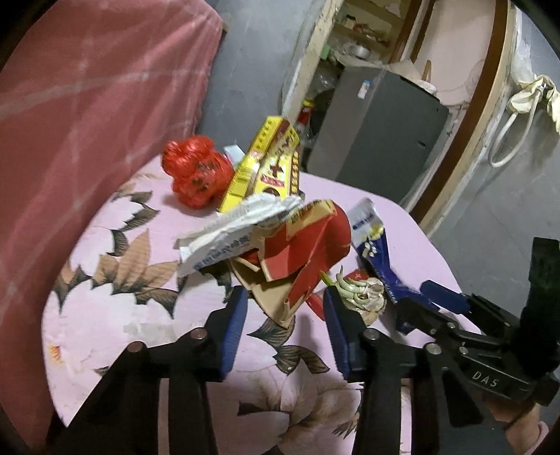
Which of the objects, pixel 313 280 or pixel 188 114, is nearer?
pixel 313 280

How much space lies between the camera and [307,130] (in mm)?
1409

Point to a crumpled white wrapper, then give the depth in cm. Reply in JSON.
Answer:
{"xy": [225, 235], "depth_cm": 12.0}

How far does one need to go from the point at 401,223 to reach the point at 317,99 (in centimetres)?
136.0

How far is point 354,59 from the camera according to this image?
127.5 centimetres

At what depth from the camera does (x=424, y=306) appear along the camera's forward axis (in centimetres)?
12.6

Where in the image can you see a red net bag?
(196,170)

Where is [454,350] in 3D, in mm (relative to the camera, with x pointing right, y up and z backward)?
(104, -72, -84)

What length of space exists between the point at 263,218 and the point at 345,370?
3.61 inches

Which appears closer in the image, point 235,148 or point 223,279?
point 223,279

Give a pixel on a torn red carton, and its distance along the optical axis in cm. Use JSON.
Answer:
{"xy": [303, 253], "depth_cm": 14.1}

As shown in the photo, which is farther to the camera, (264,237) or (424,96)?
(424,96)

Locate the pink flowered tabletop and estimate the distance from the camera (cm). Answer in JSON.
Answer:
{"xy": [103, 317], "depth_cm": 9.3}

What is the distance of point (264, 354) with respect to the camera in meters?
0.115

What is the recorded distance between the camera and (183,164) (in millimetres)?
161

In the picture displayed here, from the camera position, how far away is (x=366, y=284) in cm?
14.5

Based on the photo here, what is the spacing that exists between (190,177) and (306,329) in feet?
0.484

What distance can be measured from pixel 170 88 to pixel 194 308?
299 mm

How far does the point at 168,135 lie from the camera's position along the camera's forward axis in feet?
1.016

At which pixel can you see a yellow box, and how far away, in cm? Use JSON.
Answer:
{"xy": [264, 167], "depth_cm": 21.7}

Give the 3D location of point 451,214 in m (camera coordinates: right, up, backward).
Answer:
(0.728, 0.066, -0.727)

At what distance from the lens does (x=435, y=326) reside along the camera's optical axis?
10.8 cm
